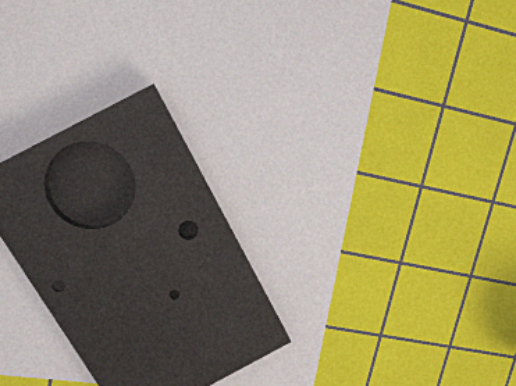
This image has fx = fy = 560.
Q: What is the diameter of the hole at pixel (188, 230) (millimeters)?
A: Approx. 13 mm.
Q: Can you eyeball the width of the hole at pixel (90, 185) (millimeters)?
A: Approx. 54 mm.
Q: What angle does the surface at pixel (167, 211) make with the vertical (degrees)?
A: Approx. 90°.
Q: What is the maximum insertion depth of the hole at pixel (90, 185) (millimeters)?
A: Approx. 12 mm.
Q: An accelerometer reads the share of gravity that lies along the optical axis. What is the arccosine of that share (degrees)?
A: Approx. 11°.
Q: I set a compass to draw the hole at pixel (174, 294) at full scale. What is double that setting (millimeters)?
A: Approx. 7 mm.
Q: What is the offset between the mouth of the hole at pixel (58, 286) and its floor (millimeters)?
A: Approx. 3 mm.
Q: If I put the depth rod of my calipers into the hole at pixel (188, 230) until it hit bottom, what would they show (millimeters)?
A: Approx. 12 mm.
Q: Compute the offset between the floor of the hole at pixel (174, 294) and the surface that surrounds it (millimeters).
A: Approx. 6 mm.
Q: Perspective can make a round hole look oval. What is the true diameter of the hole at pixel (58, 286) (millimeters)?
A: Approx. 8 mm.
